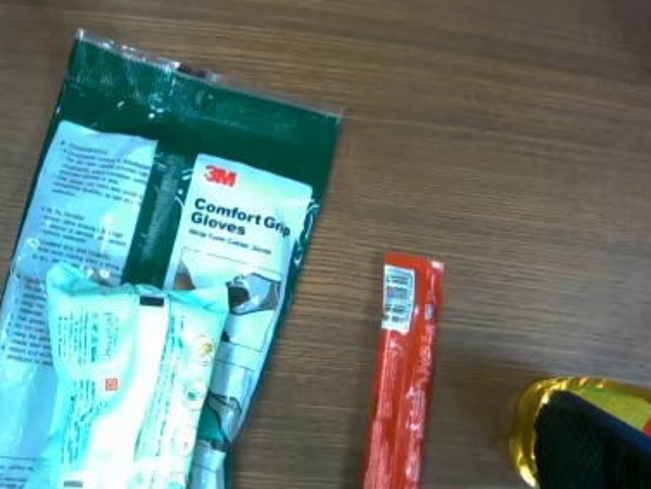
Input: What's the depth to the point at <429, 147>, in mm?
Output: The depth is 315 millimeters.
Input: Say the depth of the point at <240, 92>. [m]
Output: The point at <240, 92> sits about 0.286 meters away.
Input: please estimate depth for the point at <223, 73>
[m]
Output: About 0.288 meters.
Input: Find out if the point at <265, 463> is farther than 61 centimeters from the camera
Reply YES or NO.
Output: NO
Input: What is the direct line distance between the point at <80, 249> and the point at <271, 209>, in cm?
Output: Estimated: 9.3 centimeters.
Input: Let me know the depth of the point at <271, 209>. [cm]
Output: Its depth is about 27.4 centimeters.
